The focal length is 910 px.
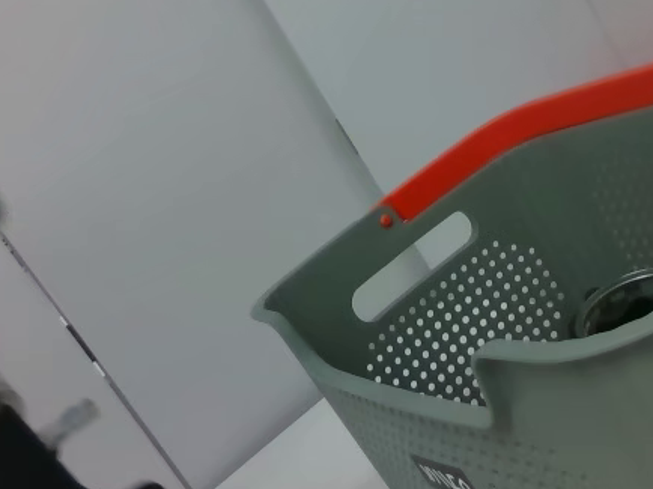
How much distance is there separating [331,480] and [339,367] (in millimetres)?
185

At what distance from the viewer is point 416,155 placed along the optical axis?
2.859 ft

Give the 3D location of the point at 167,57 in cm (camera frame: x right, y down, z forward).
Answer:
(-15.3, -18.0, 87.2)

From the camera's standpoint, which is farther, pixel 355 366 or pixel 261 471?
pixel 261 471

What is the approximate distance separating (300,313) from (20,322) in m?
0.336

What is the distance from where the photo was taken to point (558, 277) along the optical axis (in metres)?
0.660

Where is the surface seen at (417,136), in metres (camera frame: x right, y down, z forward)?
(0.086, -0.102, 0.852)

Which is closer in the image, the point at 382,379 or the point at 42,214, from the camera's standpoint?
the point at 382,379

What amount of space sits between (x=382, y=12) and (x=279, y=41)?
159 millimetres

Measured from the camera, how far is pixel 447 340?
2.083 ft

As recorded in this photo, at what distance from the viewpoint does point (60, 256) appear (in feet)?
2.709

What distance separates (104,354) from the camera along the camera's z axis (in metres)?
0.841

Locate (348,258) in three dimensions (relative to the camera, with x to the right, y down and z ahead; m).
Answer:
(0.015, 0.009, 0.611)

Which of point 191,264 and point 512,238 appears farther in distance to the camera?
point 191,264

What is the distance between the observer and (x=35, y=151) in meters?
0.821

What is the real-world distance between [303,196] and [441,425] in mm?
550

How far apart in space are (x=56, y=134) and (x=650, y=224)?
52.0 cm

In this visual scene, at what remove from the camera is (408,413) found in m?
0.413

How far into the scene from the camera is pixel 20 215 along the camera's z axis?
2.667 ft

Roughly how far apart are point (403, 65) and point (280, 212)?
7.98 inches

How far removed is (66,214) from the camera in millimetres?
830
